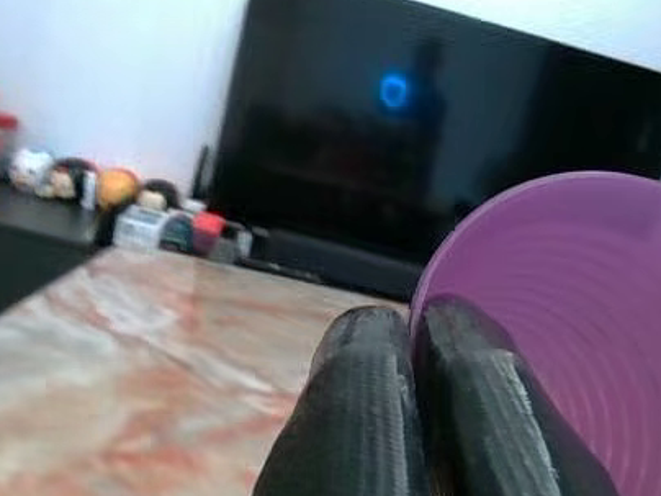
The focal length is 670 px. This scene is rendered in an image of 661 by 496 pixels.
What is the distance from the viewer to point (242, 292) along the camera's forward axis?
2.779 feet

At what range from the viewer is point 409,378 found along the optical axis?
0.238 feet

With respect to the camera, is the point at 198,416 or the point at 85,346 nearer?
the point at 198,416

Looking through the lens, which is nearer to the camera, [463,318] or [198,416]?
[463,318]

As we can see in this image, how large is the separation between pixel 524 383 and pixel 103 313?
634mm

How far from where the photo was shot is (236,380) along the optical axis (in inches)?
22.50

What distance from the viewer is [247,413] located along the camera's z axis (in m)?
0.52

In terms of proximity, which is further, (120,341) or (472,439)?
(120,341)

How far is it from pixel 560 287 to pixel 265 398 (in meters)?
0.45

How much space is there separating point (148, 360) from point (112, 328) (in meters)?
0.08

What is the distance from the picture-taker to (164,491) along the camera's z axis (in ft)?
1.31

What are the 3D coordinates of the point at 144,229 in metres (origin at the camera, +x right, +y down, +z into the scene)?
(-0.397, -0.036, 1.455)

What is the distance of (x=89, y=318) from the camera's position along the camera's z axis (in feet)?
2.09

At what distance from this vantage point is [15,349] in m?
0.54

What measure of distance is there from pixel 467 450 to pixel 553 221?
0.07 meters

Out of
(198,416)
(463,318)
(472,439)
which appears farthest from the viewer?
(198,416)

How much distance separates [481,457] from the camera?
0.06 m

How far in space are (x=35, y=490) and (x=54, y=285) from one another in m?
0.36

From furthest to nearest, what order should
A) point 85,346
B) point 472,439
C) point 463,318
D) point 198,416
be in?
point 85,346
point 198,416
point 463,318
point 472,439

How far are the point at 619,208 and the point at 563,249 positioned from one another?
0.042 ft

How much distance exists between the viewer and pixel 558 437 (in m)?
0.06

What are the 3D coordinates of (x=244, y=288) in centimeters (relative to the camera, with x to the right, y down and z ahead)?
(-10.9, 5.3, 85.7)

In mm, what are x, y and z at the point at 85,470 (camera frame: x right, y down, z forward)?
(-148, 135, 402)
